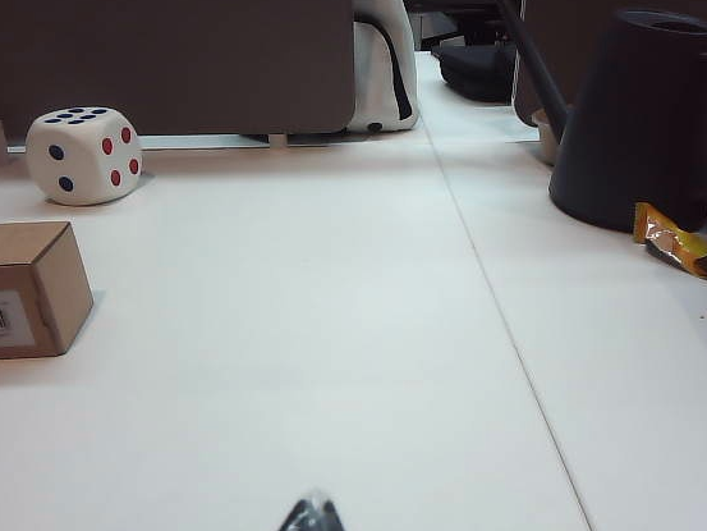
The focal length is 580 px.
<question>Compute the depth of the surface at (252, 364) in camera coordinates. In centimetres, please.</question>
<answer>~36.7 cm</answer>
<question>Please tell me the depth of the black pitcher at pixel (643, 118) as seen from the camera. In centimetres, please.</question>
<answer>~48.3 cm</answer>
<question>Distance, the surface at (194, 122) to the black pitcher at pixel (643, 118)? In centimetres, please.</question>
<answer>~51.3 cm</answer>
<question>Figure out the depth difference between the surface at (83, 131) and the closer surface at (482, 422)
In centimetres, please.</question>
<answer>~25.3 cm</answer>
